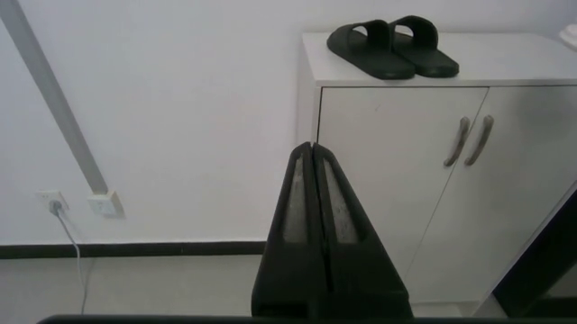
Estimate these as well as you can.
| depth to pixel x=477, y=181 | 45.6 cm |
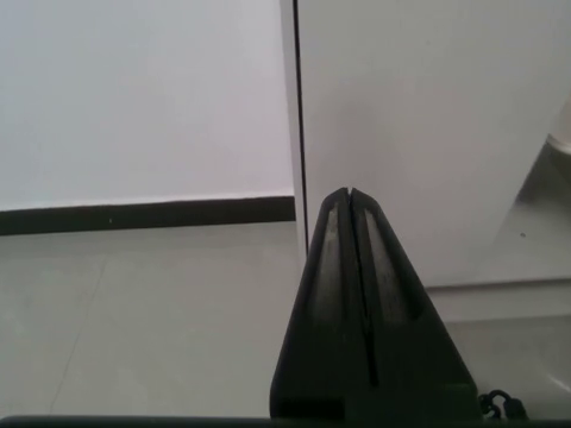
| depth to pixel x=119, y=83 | 51.8 cm |
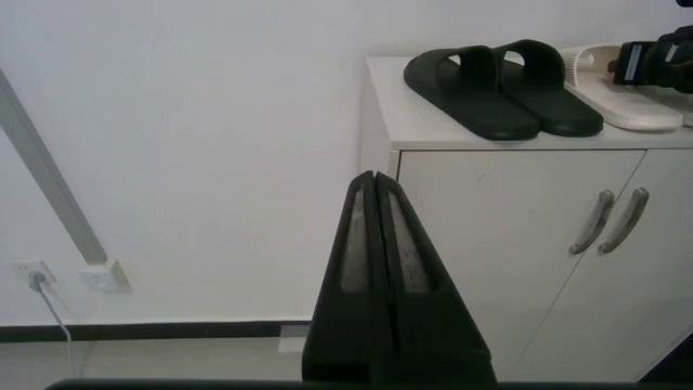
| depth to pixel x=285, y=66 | 47.1 cm |
